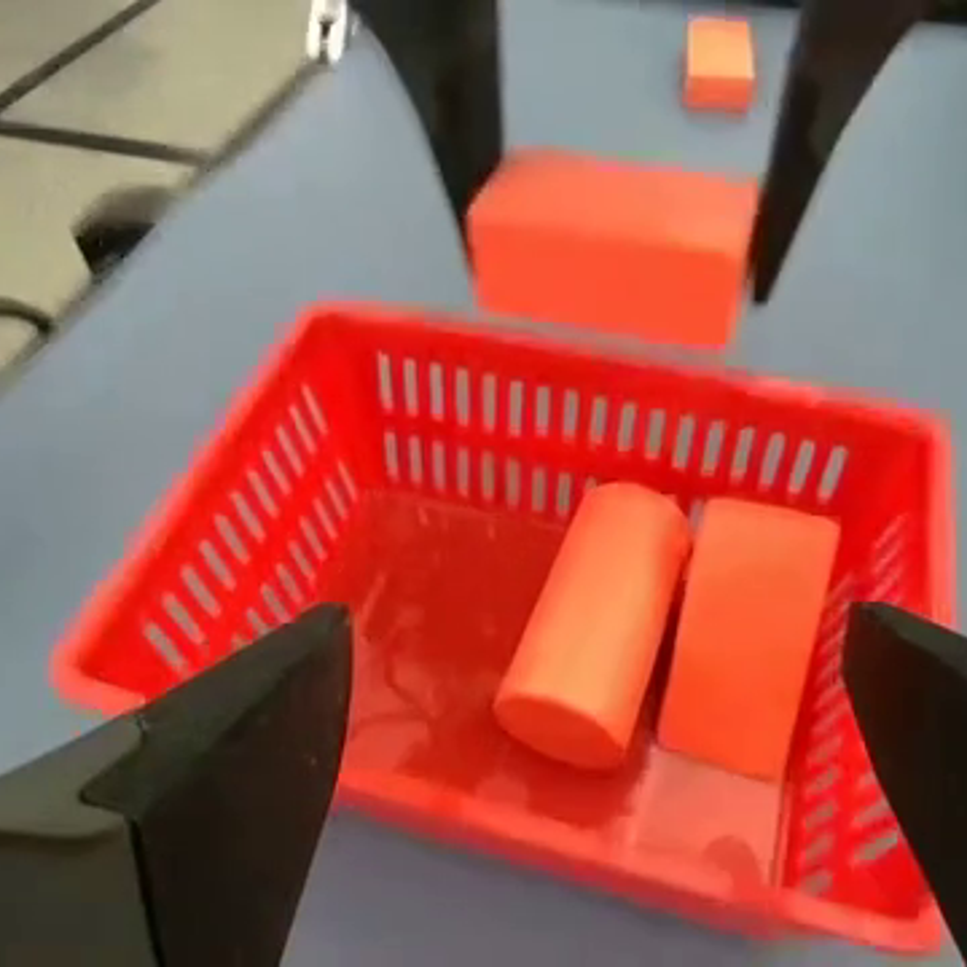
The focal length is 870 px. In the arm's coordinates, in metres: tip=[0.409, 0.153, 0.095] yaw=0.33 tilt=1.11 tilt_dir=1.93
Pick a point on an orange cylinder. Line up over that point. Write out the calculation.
Orange cylinder: at (568, 707)
Where the gripper would land: (594, 874)
Error right in the picture ≈ -0.003 m
Error up in the picture ≈ 0.024 m
Picture right, in the arm's axes = (cos(yaw), sin(yaw)) = (cos(0.33), sin(0.33)) = (0.946, 0.324)
Picture up, in the arm's axes = (-sin(yaw), cos(yaw)) = (-0.324, 0.946)
Move = error right * picture right + error up * picture up = -0.003 * (0.946, 0.324) + 0.024 * (-0.324, 0.946) = (-0.011, 0.022) m
Goal = tip + move = (0.409, 0.153) + (-0.011, 0.022) = (0.398, 0.175) m
Length of the move = sqrt((-0.011)^2 + 0.022^2) = 0.025 m
Lined up before the move (within 0.02 m)? 0.025 >= 0.02, so no
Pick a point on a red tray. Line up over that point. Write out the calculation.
Red tray: at (377, 495)
Where the gripper would land: (594, 874)
Error right in the picture ≈ -0.053 m
Error up in the picture ≈ 0.101 m
Picture right, in the arm's axes = (cos(yaw), sin(yaw)) = (cos(0.33), sin(0.33)) = (0.946, 0.324)
Picture up, in the arm's axes = (-sin(yaw), cos(yaw)) = (-0.324, 0.946)
Move = error right * picture right + error up * picture up = -0.053 * (0.946, 0.324) + 0.101 * (-0.324, 0.946) = (-0.083, 0.078) m
Goal = tip + move = (0.409, 0.153) + (-0.083, 0.078) = (0.326, 0.231) m
Length of the move = sqrt((-0.083)^2 + 0.078^2) = 0.114 m
Lined up before the move (within 0.02 m)? 0.114 >= 0.02, so no
